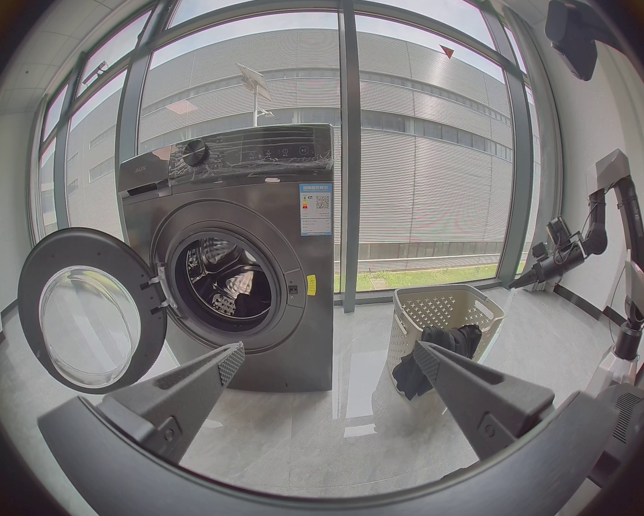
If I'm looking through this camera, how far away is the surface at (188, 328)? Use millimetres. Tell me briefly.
From the viewpoint of this photo, the surface at (188, 328) is 479 millimeters away.
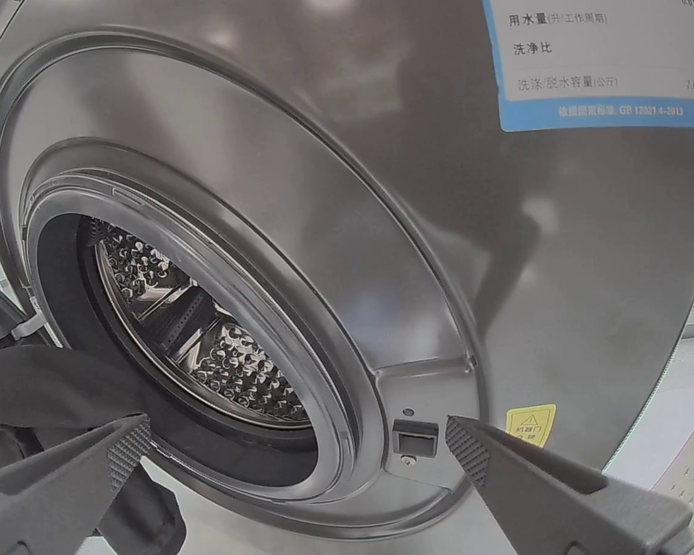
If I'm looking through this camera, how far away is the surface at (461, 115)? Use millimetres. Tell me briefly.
From the viewpoint of this photo, the surface at (461, 115) is 71 millimeters away.
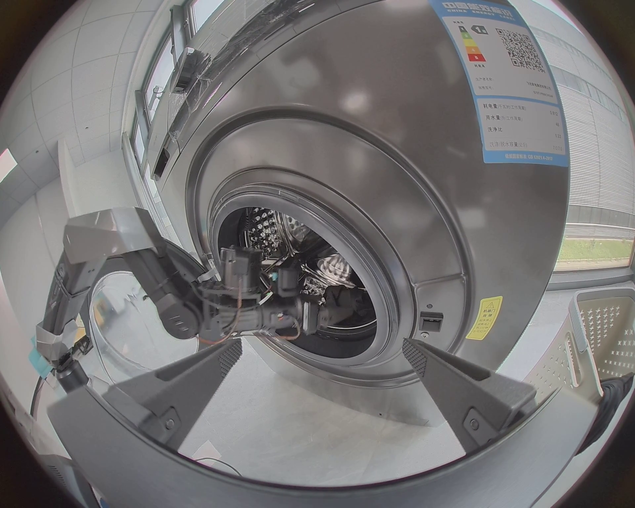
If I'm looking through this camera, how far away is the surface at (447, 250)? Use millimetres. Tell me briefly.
From the viewpoint of this photo, the surface at (447, 250) is 102 millimeters away.
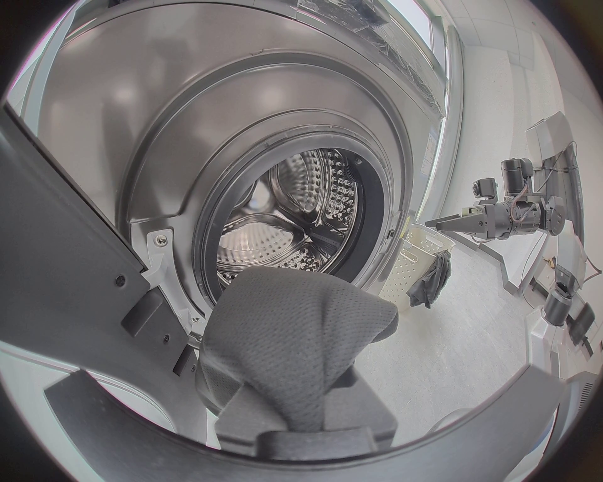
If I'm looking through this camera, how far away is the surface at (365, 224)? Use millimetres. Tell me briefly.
From the viewpoint of this photo, the surface at (365, 224) is 310 millimeters away.
